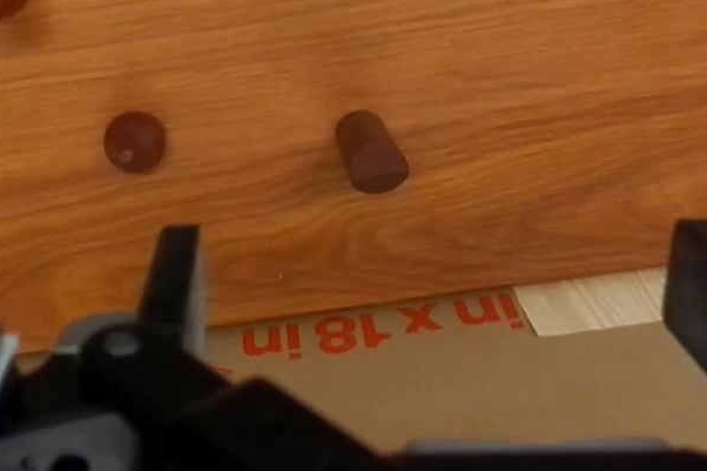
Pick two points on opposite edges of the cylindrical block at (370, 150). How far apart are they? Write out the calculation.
Real span: about 2.7 cm
Edges: (344, 165), (394, 139)
Span in pixels = sqrt((394 - 344)^2 + (165 - 139)^2) = 56 px
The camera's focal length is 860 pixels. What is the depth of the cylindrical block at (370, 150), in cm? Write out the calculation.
Depth = focal length * real span / span in pixels = 860 * 2.7 / 56 = 41.5 cm
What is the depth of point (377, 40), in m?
0.460
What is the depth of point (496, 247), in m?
0.490
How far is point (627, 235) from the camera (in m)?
0.489
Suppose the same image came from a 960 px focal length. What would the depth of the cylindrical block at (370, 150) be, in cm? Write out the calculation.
Depth = focal length * real span / span in pixels = 960 * 2.7 / 56 = 46.3 cm
